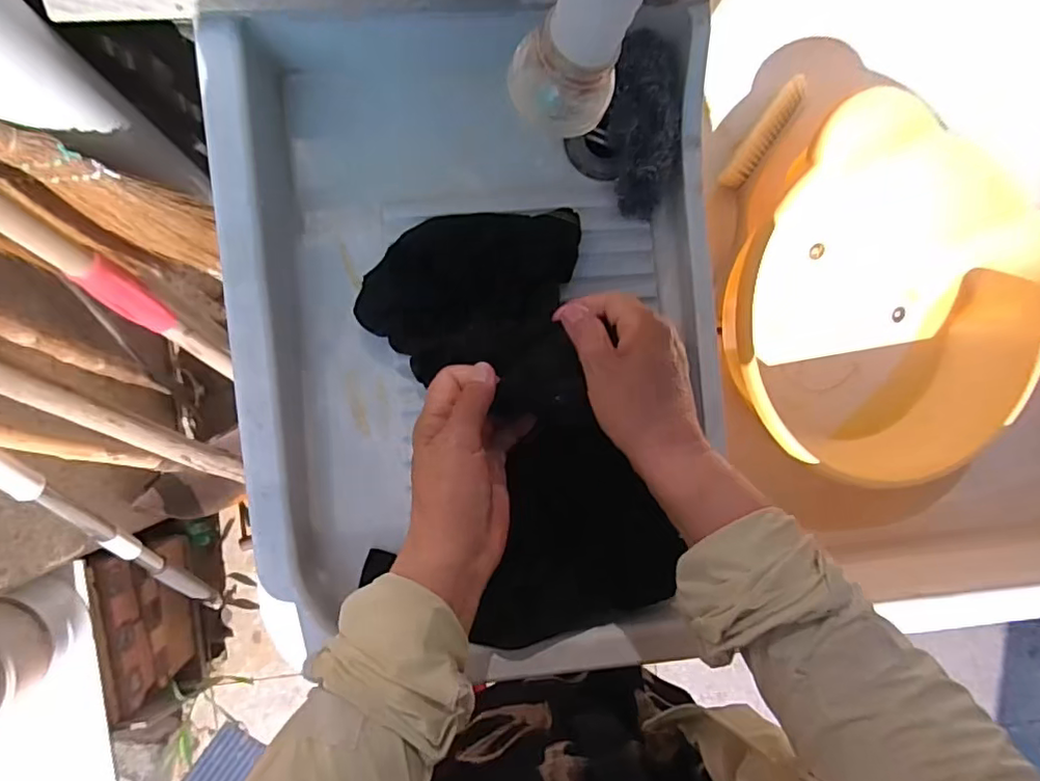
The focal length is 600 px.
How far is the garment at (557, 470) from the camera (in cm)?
43.2
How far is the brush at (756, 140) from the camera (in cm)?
58.7
